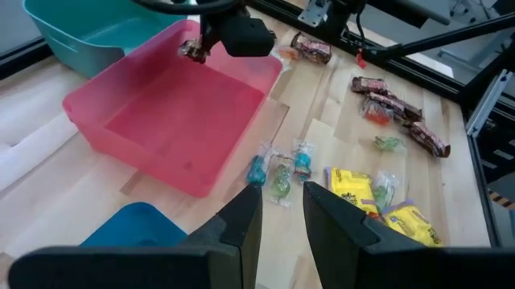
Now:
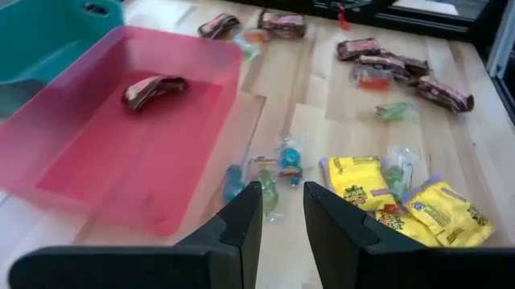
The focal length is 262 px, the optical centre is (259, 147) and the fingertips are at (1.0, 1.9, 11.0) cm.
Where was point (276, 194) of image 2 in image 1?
[289, 186]
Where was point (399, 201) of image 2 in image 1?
[380, 212]
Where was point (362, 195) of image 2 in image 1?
[354, 201]
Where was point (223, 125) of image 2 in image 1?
[253, 122]
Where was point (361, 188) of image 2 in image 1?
[354, 196]
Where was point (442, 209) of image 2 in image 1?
[410, 225]
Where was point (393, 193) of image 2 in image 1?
[376, 205]
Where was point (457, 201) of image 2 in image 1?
[422, 222]
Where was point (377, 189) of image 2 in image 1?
[366, 199]
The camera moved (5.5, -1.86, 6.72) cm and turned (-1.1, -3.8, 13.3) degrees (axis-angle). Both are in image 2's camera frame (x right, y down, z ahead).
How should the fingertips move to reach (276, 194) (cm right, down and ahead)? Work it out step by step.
In image 1: (289, 186)
Lens distortion: small
Corrected for the turn = (289, 186) rotated by (1.1, 3.8, -13.3) degrees = (314, 171)
Disparity in x = 314 - 276 = 38 px
Pixels from centre = 314 - 259 = 55 px
Depth = (focal length * move right - pixels from centre * move ahead) / disparity = (262 * 5.5 - 55 * 6.72) / 38 = (1441 - 369.6) / 38 = 1071.4 / 38 = 28.2 cm
Right of the camera = (x - centre x) * depth / focal length = (276 - 259) * 28.2 / 262 = 1.8 cm
Down from the camera = (y - centre y) * depth / focal length = (194 - 147) * 28.2 / 262 = 5.1 cm
From the fingertips = (right, down, depth) - fingertips = (1.8, 5.1, 28.2) - (1.0, 1.9, 11.0) = (0.8, 3.2, 17.2) cm
Between the fingers? no
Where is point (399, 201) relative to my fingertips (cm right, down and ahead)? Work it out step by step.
In image 1: (380, 212)
Lens distortion: small
Corrected for the turn = (380, 212) rotated by (1.1, 3.8, -13.3) degrees = (413, 176)
Disparity in y = 176 - 201 = -25 px
Pixels from centre = 176 - 147 = 29 px
Depth = (focal length * move down - pixels from centre * move ahead) / disparity = (262 * (-1.86) - 29 * 6.72) / (-25) = (-487.32 - 194.88) / (-25) = -682.2 / (-25) = 27.3 cm
Right of the camera = (x - centre x) * depth / focal length = (399 - 259) * 27.3 / 262 = 14.6 cm
Down from the camera = (y - centre y) * depth / focal length = (201 - 147) * 27.3 / 262 = 5.6 cm
From the fingertips = (right, down, depth) - fingertips = (14.6, 5.6, 27.3) - (1.0, 1.9, 11.0) = (13.6, 3.7, 16.3) cm
Between the fingers? no
